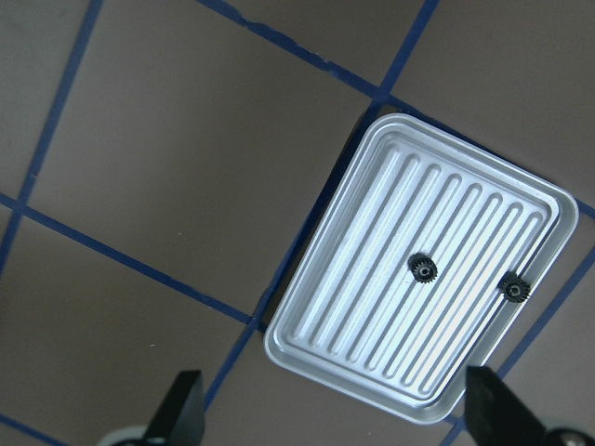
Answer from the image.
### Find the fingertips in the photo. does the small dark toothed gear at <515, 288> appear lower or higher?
In the photo, the small dark toothed gear at <515, 288> appears higher than the fingertips.

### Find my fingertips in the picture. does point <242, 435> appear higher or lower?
Point <242, 435> is lower in the picture.

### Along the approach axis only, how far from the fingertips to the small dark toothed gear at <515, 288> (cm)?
22.8 centimeters.

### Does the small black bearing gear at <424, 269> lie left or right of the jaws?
Looks like right.

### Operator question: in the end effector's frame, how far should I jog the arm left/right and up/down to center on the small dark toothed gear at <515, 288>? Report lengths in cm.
Move 18.2 centimeters right and 2.6 centimeters down.

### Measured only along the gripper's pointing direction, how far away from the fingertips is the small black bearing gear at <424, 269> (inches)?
It's 9.2 inches.

